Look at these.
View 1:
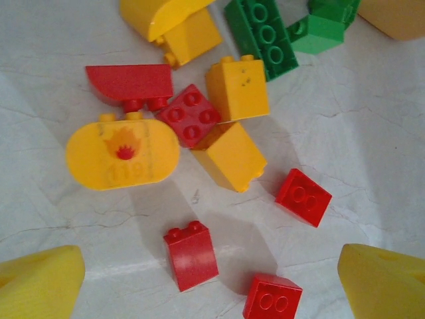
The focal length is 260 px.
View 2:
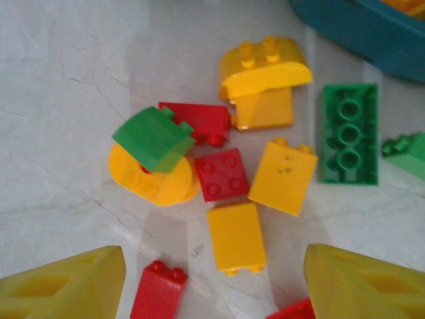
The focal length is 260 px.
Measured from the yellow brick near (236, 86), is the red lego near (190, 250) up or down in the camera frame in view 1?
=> Down.
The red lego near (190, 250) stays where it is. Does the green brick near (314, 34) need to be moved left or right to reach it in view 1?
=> Left.
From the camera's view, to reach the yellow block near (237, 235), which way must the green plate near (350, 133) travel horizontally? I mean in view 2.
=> Left.
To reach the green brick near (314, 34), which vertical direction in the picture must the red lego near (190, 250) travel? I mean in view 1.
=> Up.
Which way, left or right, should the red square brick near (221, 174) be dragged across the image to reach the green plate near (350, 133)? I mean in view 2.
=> Right.
